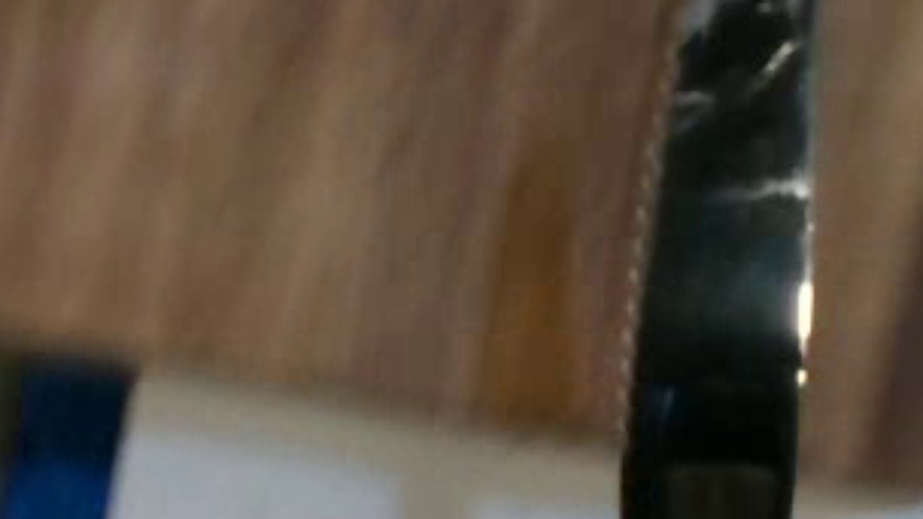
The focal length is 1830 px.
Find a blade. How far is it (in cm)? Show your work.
Location: (730, 289)
Edge pixels: (644, 278), (810, 293)
Size in the image = sqrt((810 - 644)^2 + (293 - 278)^2) = 167 px
Physical size: about 1.3 cm
Depth = focal length * physical size / size in the image = 1830 * 1.3 / 167 = 14.2 cm
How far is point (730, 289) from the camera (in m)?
0.148
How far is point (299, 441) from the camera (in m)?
0.460
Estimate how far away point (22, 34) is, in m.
0.335
